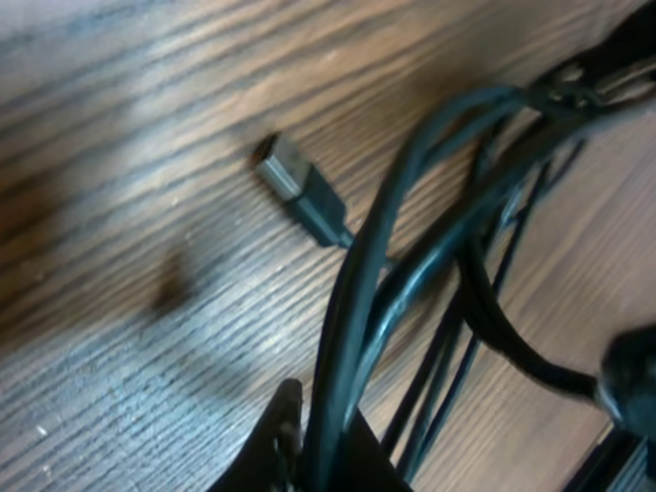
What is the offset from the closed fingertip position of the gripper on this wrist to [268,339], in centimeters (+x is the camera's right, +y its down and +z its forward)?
(-1.5, -0.7, 3.2)

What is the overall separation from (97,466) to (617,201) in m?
0.26

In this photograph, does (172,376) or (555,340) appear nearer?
(172,376)

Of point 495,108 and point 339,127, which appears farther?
point 495,108

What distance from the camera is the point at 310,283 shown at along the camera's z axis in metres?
0.13

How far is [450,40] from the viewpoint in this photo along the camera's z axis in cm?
13.7

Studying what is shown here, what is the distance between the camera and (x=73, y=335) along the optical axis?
0.316 ft

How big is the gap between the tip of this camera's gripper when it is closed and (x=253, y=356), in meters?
0.04

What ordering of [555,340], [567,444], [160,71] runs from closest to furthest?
1. [160,71]
2. [555,340]
3. [567,444]

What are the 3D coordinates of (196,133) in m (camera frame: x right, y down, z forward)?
(-0.030, -0.026, 0.100)

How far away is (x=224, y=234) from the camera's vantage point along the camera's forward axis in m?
0.11

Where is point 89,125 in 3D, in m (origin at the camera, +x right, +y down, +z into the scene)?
(-0.048, -0.024, 0.088)

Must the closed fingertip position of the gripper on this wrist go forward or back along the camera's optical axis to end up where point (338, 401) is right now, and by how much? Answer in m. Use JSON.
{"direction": "back", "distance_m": 0.022}

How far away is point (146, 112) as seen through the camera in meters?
0.09

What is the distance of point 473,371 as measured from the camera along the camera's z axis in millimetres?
196

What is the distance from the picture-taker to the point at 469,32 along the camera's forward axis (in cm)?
14.1

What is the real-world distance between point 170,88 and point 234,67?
1.6cm

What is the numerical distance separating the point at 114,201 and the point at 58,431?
5.5 cm

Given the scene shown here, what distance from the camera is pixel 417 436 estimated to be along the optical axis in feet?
0.58

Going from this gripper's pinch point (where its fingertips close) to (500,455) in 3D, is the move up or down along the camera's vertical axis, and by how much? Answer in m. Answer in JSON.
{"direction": "down", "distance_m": 0.077}

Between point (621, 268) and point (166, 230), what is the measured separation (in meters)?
0.26

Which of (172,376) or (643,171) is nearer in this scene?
(172,376)

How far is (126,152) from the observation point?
9.3 cm

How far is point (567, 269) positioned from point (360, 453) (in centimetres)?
19.7

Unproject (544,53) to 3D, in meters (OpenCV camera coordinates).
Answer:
(0.081, -0.072, 0.166)

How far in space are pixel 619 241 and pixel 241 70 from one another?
239 mm

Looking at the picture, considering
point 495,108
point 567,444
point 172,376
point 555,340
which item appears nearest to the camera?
point 172,376
